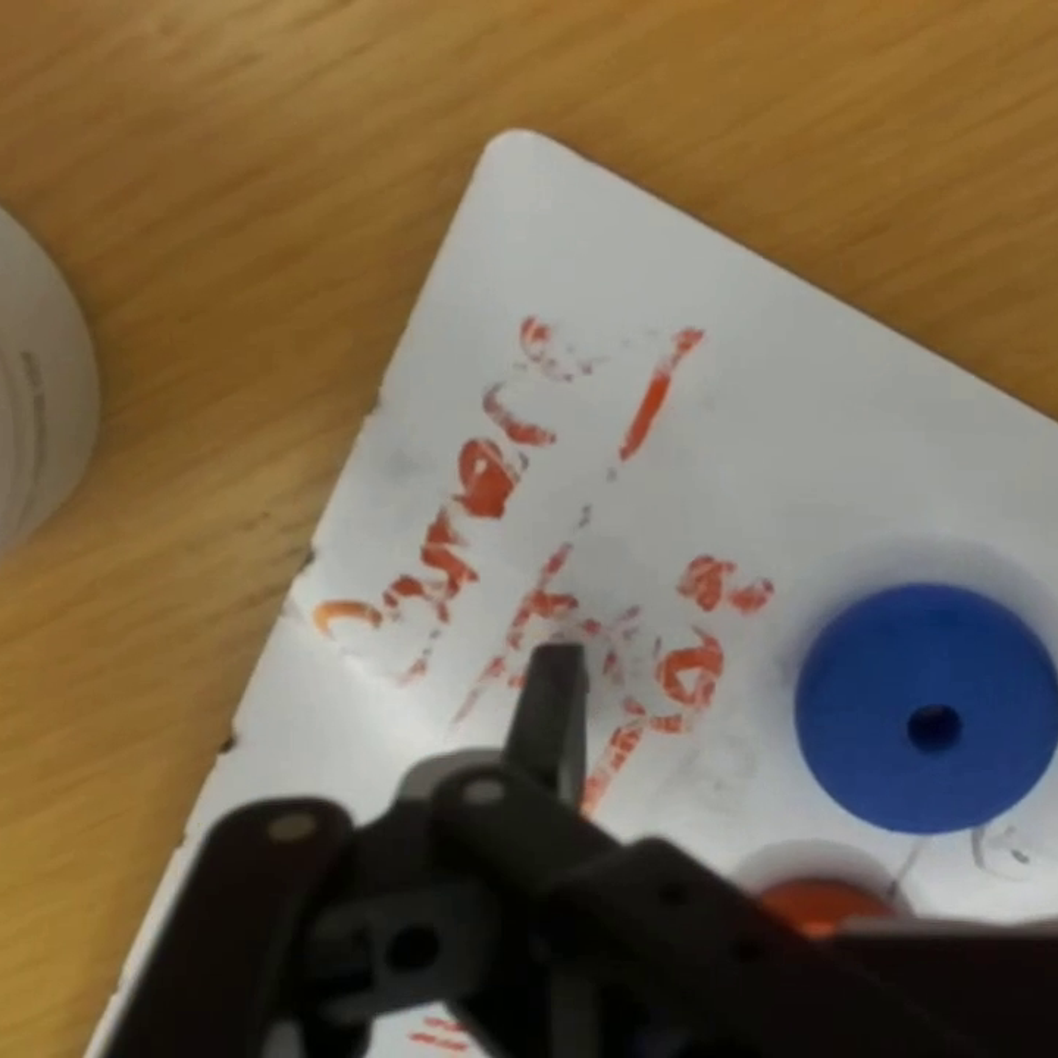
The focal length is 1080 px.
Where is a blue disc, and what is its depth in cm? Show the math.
Location: (926, 710)
Opposite edges: (928, 584), (928, 832)
Size in pixels = 832 - 584 = 248 px
Real size ~ 3.7 cm
Depth = focal length * real size / size in pixels = 1080 * 3.7 / 248 = 16.1 cm
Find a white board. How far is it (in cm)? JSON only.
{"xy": [672, 457], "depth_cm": 15.3}
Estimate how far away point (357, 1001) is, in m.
0.111
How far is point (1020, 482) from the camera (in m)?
0.153
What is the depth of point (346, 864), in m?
0.106
